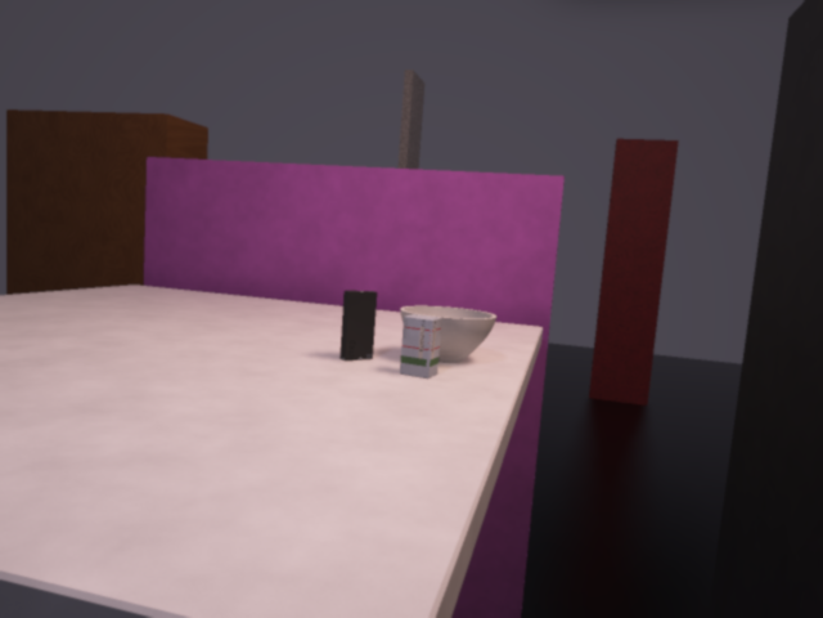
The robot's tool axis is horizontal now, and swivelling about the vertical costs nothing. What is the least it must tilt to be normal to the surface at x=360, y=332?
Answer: Roughly 0°
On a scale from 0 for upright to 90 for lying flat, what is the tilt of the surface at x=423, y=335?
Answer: Roughly 0°
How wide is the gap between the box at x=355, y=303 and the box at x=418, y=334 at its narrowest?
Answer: Roughly 0.060 meters
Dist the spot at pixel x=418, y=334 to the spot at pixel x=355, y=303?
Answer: Roughly 0.092 meters
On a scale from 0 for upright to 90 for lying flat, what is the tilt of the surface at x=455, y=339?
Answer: Roughly 31°
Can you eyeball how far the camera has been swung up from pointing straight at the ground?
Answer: Roughly 84°
